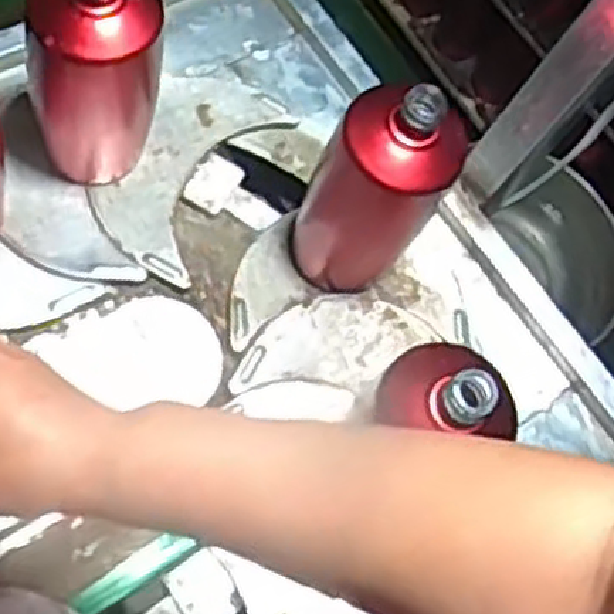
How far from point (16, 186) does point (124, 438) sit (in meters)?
0.365

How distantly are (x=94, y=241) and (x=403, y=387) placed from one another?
0.885 feet

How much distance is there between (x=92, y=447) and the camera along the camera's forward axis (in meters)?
0.415

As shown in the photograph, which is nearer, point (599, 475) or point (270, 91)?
point (599, 475)

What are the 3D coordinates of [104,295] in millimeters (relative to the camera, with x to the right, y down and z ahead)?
(-138, -9, 717)

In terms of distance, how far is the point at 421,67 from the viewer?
1.686 meters

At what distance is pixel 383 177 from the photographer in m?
0.614

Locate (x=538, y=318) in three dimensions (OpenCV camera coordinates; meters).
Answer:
(0.176, 0.009, 0.776)

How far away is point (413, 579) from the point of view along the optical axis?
1.238ft

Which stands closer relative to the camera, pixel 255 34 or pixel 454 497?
pixel 454 497

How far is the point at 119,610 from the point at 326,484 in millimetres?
321

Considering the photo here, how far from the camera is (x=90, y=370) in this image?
704mm

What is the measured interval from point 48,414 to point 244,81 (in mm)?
456

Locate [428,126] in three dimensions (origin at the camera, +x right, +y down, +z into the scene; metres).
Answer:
(0.072, -0.106, 0.592)

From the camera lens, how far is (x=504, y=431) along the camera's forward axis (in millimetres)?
556

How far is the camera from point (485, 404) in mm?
516

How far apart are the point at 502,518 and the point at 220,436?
4.43 inches

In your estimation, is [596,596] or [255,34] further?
[255,34]

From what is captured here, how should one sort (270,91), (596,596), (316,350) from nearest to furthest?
(596,596)
(316,350)
(270,91)

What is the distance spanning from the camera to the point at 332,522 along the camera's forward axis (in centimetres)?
38.4

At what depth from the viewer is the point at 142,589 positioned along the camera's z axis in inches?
25.97

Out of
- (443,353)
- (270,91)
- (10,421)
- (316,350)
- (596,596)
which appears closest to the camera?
(596,596)

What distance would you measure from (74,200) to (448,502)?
0.444 meters
